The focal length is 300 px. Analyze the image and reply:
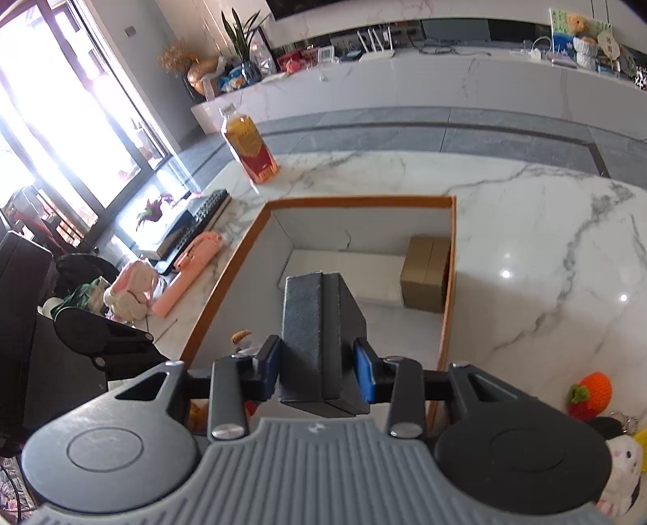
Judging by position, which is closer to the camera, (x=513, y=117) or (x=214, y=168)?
(x=513, y=117)

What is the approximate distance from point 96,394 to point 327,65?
6.219 ft

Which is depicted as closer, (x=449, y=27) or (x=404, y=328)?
(x=404, y=328)

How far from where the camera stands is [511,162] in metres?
0.411

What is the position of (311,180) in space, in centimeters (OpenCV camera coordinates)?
(-1.5, -17.1, 55.0)

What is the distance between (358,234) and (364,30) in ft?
5.658

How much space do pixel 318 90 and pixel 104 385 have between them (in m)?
1.908

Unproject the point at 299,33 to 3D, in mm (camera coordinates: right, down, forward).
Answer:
(-129, -1565, 1525)

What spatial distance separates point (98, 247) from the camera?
6.191 feet

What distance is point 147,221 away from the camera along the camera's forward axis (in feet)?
2.356

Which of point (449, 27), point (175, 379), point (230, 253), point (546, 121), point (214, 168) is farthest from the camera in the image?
point (214, 168)

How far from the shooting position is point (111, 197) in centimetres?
208.4

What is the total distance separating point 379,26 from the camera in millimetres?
1296

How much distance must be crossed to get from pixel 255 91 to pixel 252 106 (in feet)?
0.466

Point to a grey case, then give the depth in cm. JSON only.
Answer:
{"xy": [316, 323], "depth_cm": 12.8}

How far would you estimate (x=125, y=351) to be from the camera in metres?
0.178

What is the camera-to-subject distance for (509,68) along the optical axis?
98.8 centimetres

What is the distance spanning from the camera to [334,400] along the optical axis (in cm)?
10.6
